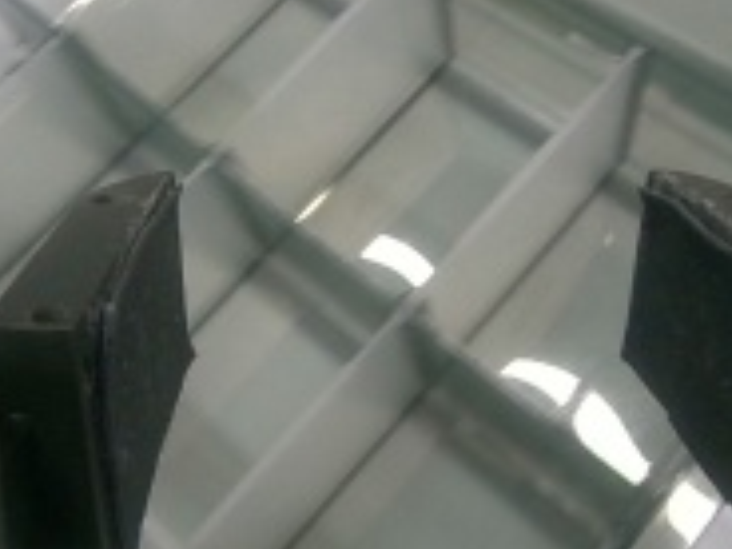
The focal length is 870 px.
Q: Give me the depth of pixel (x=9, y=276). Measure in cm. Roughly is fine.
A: 21
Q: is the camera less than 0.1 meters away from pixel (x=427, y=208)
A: No.
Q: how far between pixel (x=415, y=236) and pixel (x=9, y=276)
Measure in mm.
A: 98
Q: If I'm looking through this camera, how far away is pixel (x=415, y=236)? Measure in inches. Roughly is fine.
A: 8
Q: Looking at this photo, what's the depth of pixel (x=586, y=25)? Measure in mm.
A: 162
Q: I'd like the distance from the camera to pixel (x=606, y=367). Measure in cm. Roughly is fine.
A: 17
